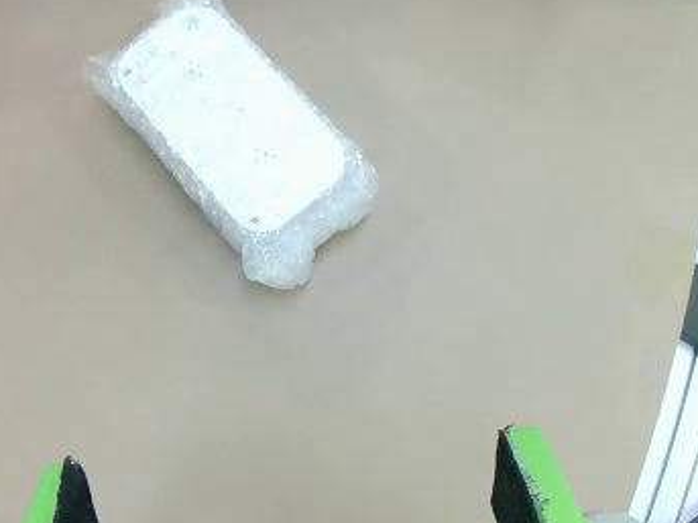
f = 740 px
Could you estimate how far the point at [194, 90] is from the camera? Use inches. Depth: 15.1 inches.
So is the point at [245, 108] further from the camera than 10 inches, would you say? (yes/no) yes
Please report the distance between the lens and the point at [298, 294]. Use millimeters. Its depth is about 419 millimeters.
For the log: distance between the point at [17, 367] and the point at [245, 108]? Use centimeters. Around 20.0 centimeters, point to point.
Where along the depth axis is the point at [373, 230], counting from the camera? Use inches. Somewhere near 16.9 inches.
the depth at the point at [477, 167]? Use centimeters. It's about 44.2 centimeters away.
